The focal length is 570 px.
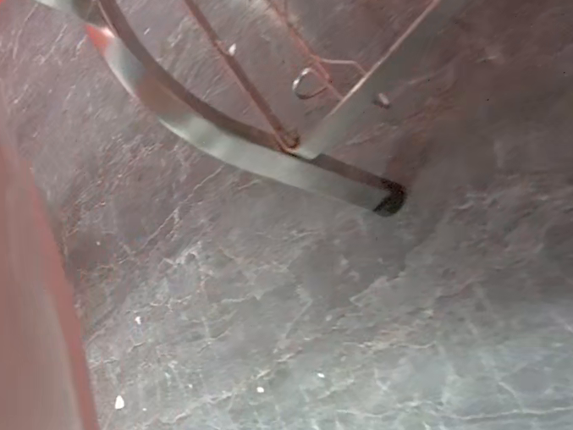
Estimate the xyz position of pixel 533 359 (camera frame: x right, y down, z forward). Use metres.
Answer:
(0.089, 0.054, 0.267)

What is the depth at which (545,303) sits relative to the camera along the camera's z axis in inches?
10.57

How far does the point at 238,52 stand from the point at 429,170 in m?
0.15

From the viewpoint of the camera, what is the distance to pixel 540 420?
0.26 meters

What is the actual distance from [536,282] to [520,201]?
31 millimetres

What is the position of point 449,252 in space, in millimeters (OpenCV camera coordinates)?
(65, 17, 292)

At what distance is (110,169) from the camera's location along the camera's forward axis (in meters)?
0.45

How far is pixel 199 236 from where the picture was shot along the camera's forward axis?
38.0 cm

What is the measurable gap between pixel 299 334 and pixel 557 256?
116 millimetres

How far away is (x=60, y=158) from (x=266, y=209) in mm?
243

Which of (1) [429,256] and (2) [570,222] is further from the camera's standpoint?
(1) [429,256]

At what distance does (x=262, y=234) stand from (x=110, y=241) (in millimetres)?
146

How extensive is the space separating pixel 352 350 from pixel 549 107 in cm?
12.4

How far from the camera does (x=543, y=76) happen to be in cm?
28.5

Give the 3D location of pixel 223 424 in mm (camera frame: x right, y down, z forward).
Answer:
(-37, 116, 342)

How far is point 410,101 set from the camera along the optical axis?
1.036 feet

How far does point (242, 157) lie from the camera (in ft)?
0.75

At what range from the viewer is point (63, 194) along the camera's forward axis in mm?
486

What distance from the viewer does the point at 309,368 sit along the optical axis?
0.32 meters
